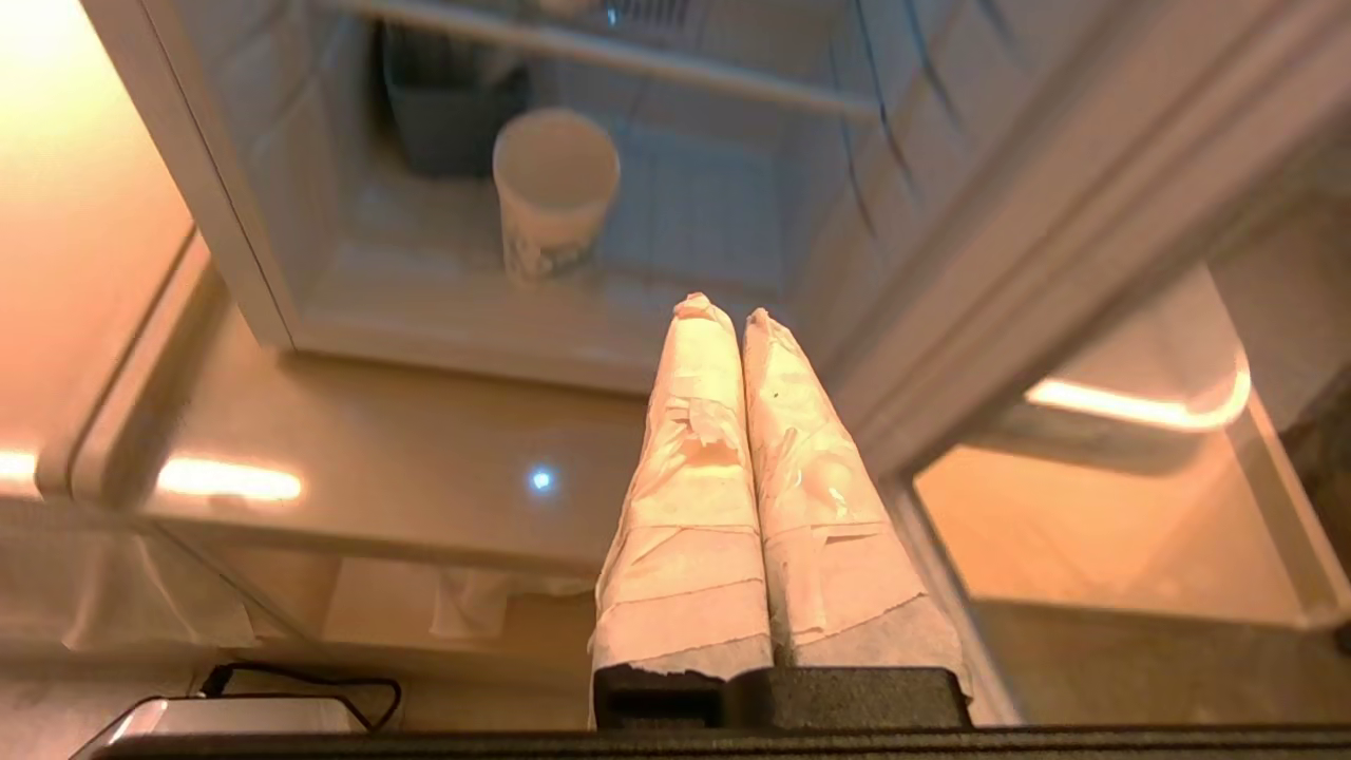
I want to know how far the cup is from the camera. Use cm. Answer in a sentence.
Relative to the camera, the cup sits at a depth of 38.4 centimeters.

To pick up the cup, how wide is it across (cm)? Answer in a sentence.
The cup is approximately 6.5 centimeters in width.

